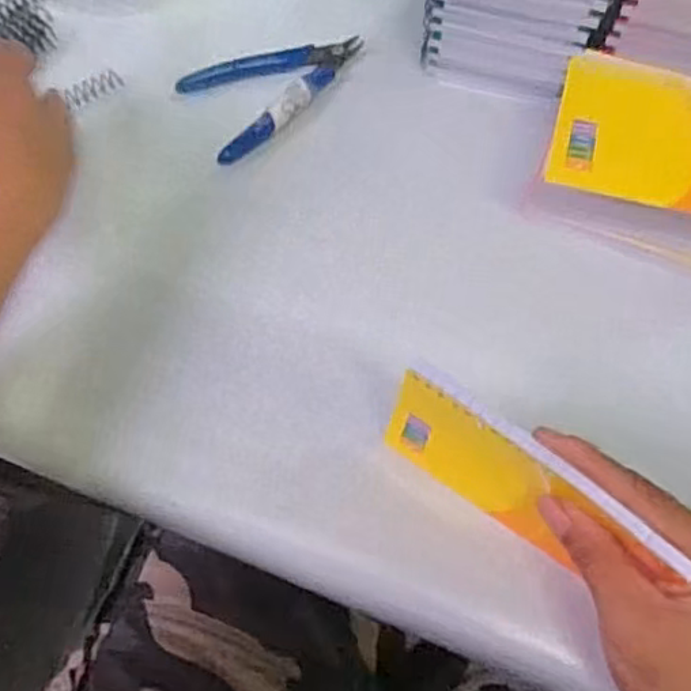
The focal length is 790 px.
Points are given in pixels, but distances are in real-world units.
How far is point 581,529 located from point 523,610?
6.6 cm

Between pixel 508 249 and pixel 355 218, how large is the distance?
0.285ft

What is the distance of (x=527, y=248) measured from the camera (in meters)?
0.445

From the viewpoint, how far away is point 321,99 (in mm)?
484

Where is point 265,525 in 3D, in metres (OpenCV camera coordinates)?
(-0.040, 0.088, 0.388)

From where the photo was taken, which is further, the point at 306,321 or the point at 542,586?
the point at 306,321

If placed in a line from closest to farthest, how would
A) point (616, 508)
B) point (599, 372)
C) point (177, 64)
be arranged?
point (616, 508), point (599, 372), point (177, 64)

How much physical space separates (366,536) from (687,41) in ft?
1.008

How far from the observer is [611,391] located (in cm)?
42.3

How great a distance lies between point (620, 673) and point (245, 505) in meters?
0.177

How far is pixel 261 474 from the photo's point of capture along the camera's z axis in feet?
1.298

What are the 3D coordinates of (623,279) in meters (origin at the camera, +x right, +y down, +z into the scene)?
(0.147, -0.036, 0.436)

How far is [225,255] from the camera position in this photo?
1.456 feet

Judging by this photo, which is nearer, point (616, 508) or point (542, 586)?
point (616, 508)

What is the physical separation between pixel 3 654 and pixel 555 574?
2.596ft

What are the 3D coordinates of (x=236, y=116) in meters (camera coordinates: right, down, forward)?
(-0.069, -0.142, 0.477)

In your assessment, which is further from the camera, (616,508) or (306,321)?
(306,321)

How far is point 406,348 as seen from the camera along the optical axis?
42.5 centimetres

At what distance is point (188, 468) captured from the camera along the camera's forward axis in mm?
396

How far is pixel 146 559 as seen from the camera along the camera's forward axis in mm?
527

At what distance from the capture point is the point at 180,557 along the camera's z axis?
525 millimetres

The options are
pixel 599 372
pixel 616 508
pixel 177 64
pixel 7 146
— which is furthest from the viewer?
pixel 177 64

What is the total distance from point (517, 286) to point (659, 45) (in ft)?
0.489
